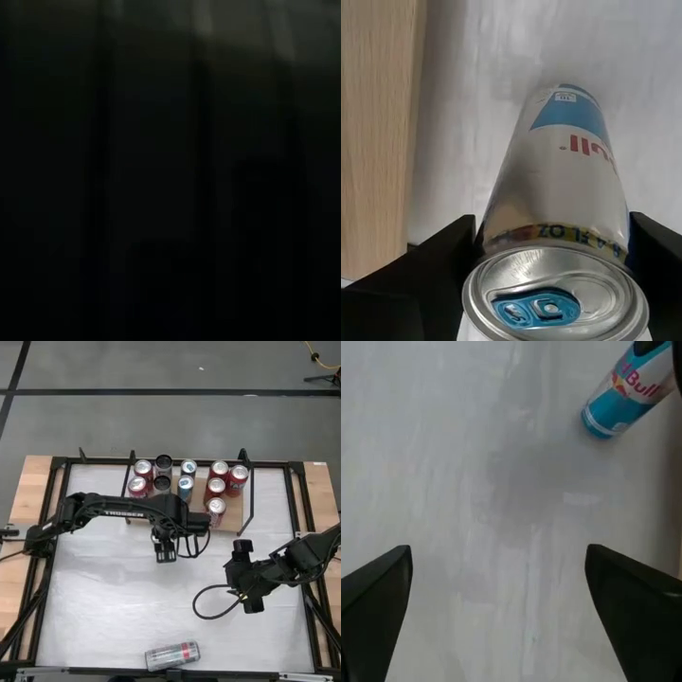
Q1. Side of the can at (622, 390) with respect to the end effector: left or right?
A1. Right, no doubt.

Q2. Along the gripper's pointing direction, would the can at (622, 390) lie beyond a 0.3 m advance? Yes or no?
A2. No.

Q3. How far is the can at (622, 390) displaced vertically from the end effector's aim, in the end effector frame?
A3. A correction of 0.061 m up.

